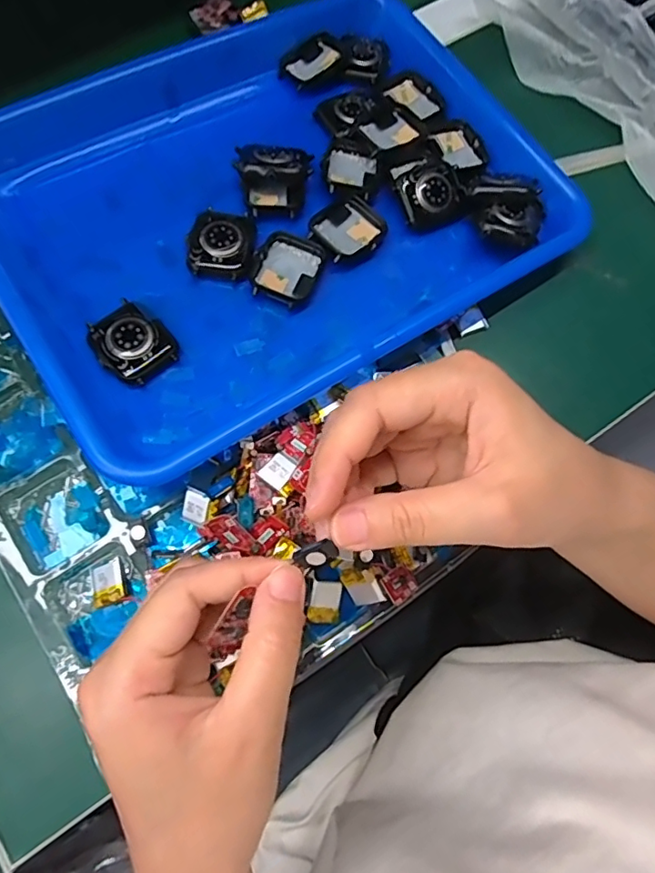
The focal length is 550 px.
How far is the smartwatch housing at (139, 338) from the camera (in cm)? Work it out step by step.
Edges: (112, 312), (155, 377)
Real size ≈ 4.2 cm
Apparent size = √((155 − 112)² + (377 − 312)²) = 78 px
Depth = focal length × real size ÷ apparent size = 550 × 4.2 ÷ 78 = 29.6 cm
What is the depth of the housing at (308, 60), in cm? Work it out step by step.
Edges: (284, 77), (338, 39)
Real size ≈ 4.6 cm
Apparent size = √((338 − 284)² + (77 − 39)²) = 66 px
Depth = focal length × real size ÷ apparent size = 550 × 4.6 ÷ 66 = 38.3 cm
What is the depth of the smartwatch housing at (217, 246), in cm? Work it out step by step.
Edges: (223, 213), (223, 280)
Real size ≈ 3.9 cm
Apparent size = 280 − 213 = 67 px
Depth = focal length × real size ÷ apparent size = 550 × 3.9 ÷ 67 = 32.0 cm
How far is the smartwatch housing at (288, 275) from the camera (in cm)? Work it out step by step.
Edges: (299, 238), (275, 300)
Real size ≈ 3.9 cm
Apparent size = √((299 − 275)² + (300 − 238)²) = 66 px
Depth = focal length × real size ÷ apparent size = 550 × 3.9 ÷ 66 = 32.5 cm
